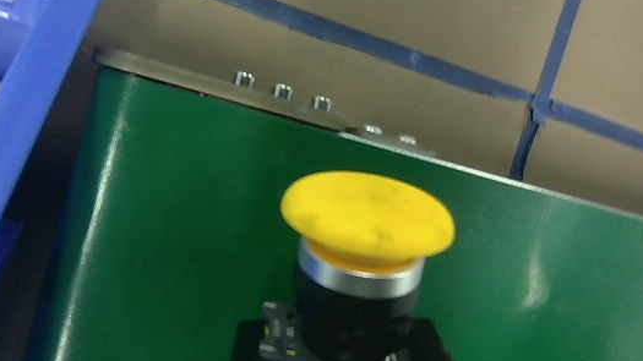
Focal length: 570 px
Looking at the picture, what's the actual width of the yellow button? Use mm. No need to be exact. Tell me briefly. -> About 44 mm, judging by the image.
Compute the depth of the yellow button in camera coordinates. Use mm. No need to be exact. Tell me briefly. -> 140 mm.
